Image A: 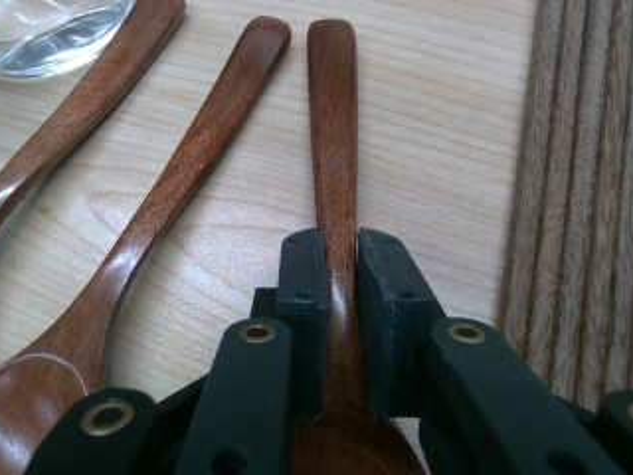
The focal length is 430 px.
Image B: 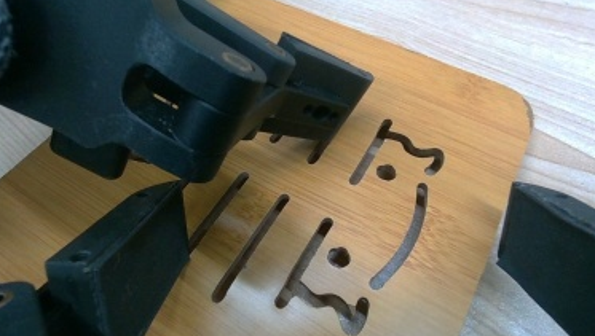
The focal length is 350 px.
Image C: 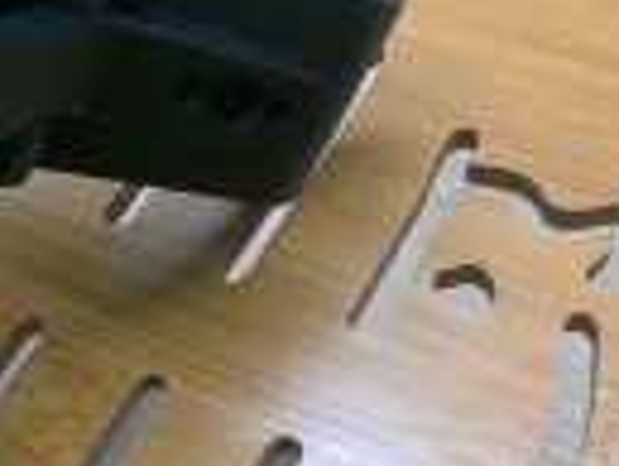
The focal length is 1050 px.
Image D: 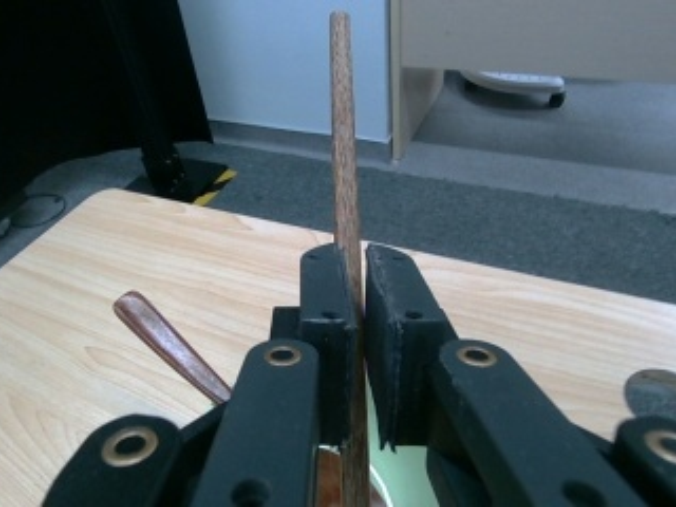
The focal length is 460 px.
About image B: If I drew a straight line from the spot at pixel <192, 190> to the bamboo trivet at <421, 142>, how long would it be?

The distance is about 7.0 cm.

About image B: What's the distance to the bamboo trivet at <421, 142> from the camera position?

Looks like 10.0 cm.

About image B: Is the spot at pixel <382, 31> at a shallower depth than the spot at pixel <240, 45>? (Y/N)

N

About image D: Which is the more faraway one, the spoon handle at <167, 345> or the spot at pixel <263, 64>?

Looks like the spot at pixel <263, 64>.

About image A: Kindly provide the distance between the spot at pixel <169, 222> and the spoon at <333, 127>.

It comes to 5.1 cm.

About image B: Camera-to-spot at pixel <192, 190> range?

10.6 cm, roughly.

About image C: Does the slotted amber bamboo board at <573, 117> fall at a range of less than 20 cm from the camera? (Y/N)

Y

